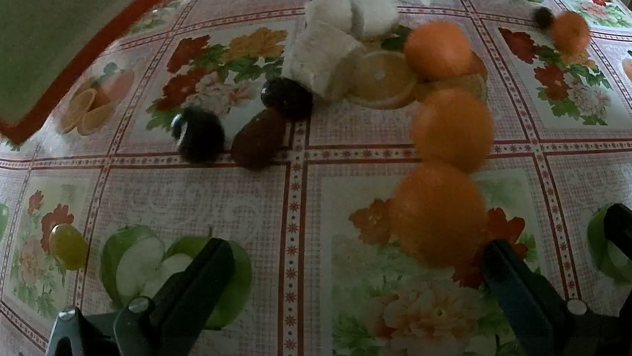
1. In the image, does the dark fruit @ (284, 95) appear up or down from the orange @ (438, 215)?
up
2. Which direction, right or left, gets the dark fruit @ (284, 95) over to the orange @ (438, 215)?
right
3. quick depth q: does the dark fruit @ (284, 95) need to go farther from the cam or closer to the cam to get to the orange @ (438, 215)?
closer
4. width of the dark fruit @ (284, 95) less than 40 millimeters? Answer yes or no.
yes
